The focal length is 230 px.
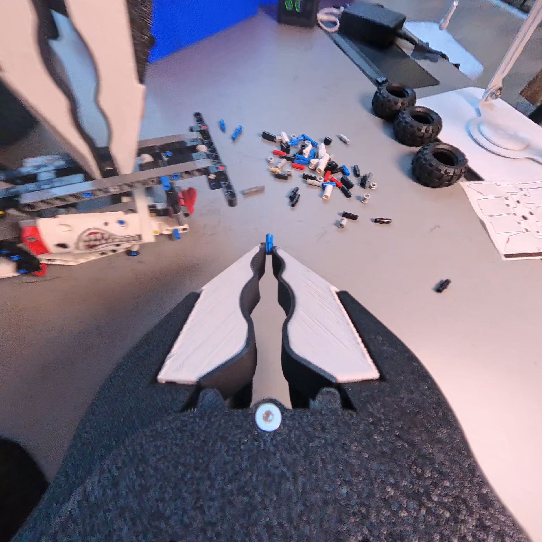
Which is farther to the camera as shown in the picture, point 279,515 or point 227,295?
point 227,295

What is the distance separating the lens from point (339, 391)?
0.06 m

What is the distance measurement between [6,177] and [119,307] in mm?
107

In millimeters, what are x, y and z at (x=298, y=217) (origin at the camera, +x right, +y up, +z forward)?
(29, 56, 236)

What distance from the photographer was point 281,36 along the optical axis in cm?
41.3

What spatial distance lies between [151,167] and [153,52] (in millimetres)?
320

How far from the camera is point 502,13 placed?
8.088 feet

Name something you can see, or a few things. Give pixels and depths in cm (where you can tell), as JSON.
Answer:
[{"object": "black adapter", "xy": [369, 20], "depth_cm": 40.4}, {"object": "small blue pin", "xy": [268, 242]}, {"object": "printed sheet", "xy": [504, 217], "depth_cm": 24.8}, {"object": "blue bin", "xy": [199, 23], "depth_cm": 36.8}]

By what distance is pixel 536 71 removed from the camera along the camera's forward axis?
74.70 inches

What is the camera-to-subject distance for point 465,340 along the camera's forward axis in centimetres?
19.1

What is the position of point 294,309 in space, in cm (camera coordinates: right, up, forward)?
(0.9, -1.5, 8.8)

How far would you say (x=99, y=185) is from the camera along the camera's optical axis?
0.483 feet

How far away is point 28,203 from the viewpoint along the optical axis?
136mm

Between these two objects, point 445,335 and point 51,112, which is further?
point 445,335

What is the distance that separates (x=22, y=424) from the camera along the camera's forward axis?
0.15m

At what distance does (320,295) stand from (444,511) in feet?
0.21

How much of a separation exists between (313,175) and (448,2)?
13.473 feet

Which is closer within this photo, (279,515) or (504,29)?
(279,515)
